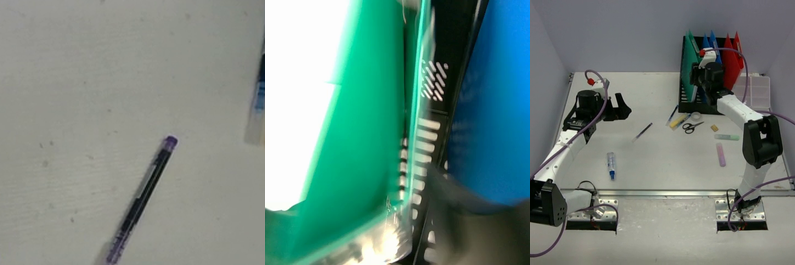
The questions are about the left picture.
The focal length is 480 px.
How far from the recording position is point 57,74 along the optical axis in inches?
14.44

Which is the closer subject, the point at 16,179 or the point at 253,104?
the point at 16,179

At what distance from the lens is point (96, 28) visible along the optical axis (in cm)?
38.6

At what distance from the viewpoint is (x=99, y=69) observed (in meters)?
0.38

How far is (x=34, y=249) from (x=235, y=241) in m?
0.16

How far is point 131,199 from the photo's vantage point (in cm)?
35.9

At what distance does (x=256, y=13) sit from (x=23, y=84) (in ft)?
0.73

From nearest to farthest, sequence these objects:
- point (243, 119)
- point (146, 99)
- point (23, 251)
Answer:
point (23, 251) → point (146, 99) → point (243, 119)

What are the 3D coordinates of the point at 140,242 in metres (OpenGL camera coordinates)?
(0.006, -0.083, -0.353)

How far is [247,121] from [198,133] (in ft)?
0.16

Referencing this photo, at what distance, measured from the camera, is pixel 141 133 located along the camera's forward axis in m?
0.38

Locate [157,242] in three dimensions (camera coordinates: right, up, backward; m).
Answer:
(0.019, -0.084, -0.357)

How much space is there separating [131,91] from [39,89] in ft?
0.23

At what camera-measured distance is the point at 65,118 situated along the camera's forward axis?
0.36m

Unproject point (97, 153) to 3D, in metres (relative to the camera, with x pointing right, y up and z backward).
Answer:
(-0.026, -0.017, -0.361)

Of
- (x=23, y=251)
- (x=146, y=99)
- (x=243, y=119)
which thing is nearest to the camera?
(x=23, y=251)

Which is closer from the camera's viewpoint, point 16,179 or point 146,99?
point 16,179

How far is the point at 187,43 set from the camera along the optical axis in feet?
1.34

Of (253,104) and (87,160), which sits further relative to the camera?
(253,104)

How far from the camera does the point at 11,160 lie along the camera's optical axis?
13.37 inches

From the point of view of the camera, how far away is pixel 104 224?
13.70 inches

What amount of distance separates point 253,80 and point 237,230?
5.25 inches
